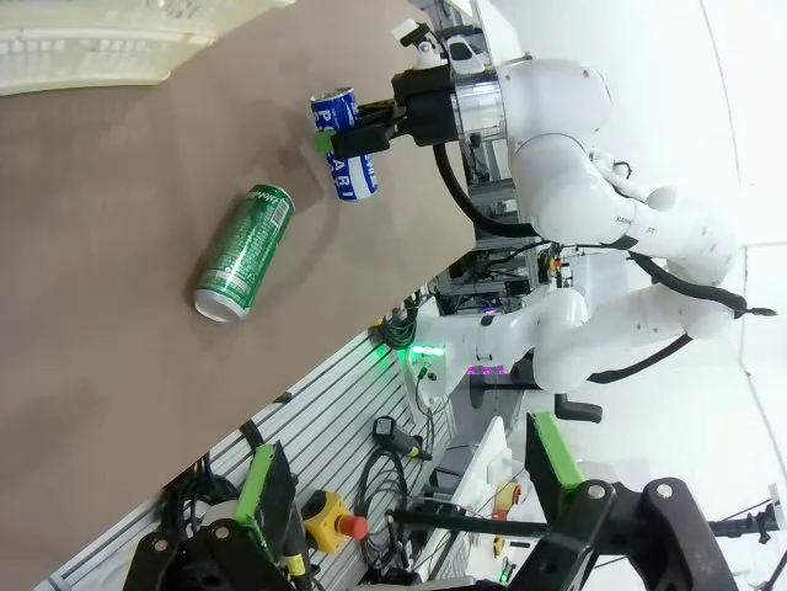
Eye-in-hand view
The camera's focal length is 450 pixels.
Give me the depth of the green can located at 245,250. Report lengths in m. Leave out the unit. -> 0.383
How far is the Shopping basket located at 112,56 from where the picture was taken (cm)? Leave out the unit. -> 24.4
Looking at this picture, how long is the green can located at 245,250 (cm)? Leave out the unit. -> 14.0
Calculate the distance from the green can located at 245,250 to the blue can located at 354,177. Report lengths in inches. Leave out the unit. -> 7.9
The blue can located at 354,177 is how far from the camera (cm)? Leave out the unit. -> 53.0
